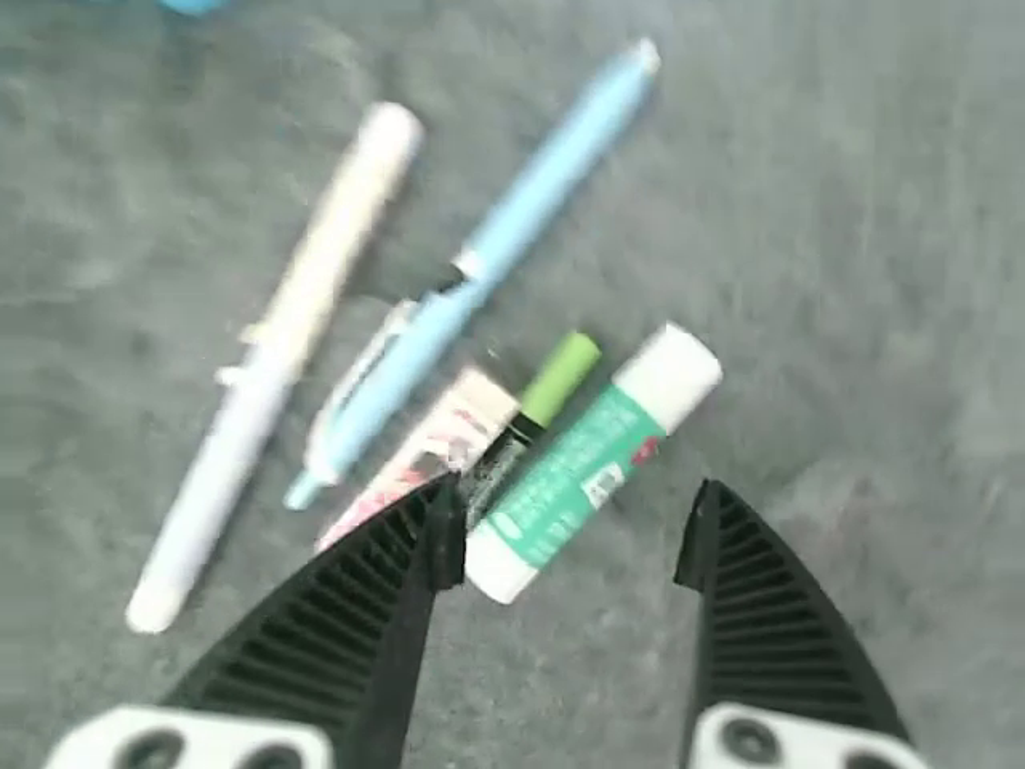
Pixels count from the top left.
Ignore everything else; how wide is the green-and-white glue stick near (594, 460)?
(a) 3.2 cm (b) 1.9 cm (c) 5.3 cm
b
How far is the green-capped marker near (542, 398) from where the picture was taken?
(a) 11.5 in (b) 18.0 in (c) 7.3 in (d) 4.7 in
c
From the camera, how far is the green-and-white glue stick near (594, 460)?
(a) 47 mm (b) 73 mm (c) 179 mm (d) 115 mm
c
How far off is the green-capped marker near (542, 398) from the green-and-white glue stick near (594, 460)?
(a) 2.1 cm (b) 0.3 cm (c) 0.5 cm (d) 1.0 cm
a
